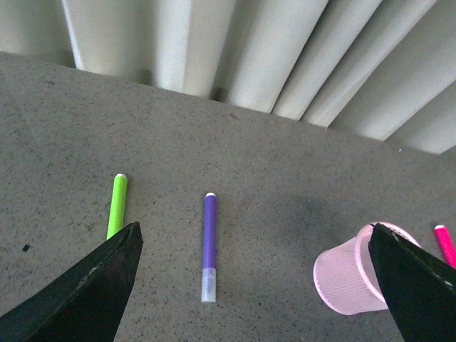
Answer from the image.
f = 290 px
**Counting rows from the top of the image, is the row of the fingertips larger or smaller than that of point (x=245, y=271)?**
The row number is smaller for the fingertips.

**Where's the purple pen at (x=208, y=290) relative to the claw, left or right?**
Should be left.

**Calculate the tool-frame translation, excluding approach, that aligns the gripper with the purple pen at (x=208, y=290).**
Shift 3.0 centimetres left and 19.7 centimetres down.

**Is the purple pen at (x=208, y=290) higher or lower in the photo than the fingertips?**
The purple pen at (x=208, y=290) is lower in the photo.

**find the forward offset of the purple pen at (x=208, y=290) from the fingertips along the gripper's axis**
Around 13.0 centimetres forward.

